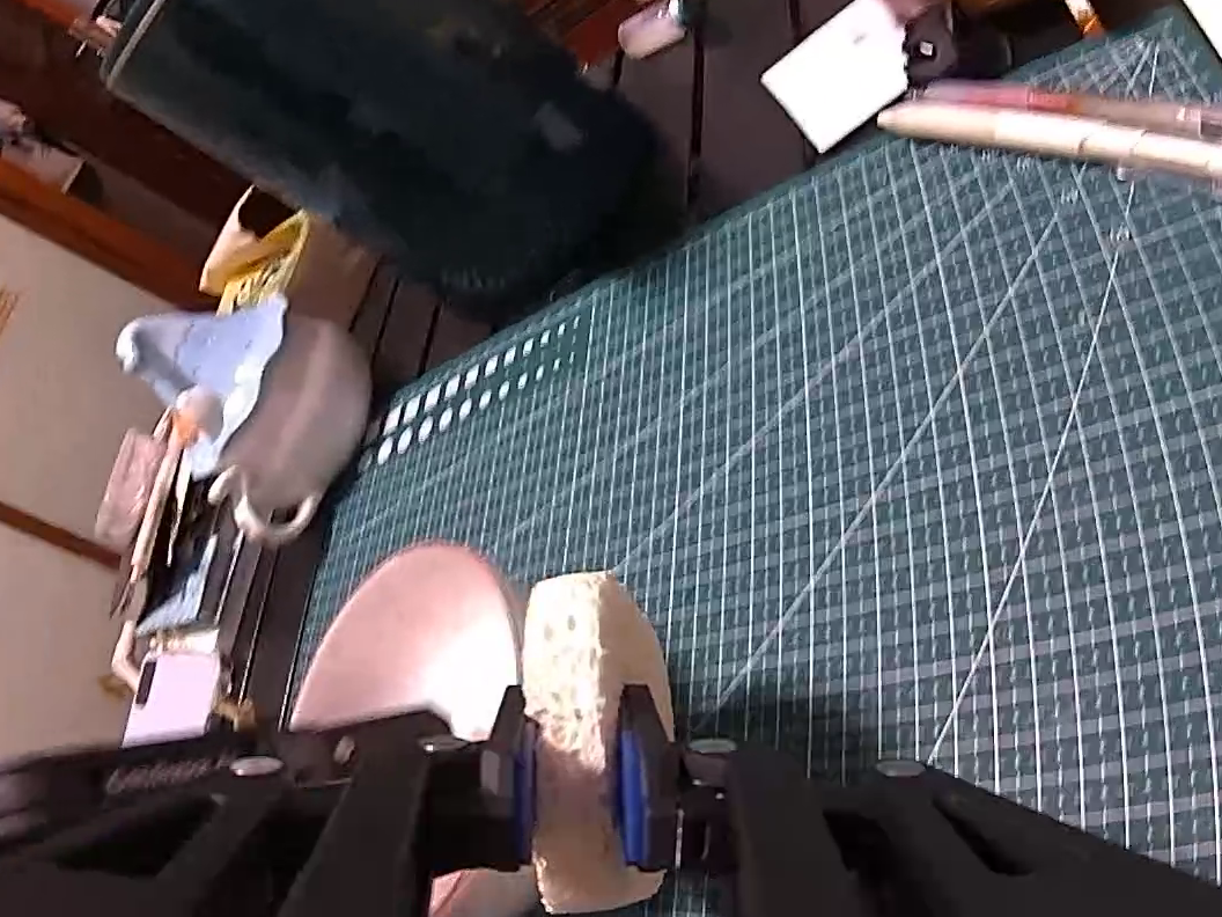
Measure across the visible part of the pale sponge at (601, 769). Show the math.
True size ≈ 5.4 cm
Endpoints: (590, 573), (610, 909)
Size in the image = √((610 - 590)² + (909 - 573)²) = 337 px
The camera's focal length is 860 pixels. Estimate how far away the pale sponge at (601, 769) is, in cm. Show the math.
Depth = focal length · true size / size in the image = 860 · 5.4 / 337 = 13.8 cm
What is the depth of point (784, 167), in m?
0.31
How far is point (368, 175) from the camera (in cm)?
35.1
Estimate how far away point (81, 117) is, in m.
2.42
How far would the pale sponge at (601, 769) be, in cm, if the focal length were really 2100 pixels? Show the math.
Depth = focal length · true size / size in the image = 2100 · 5.4 / 337 = 33.6 cm
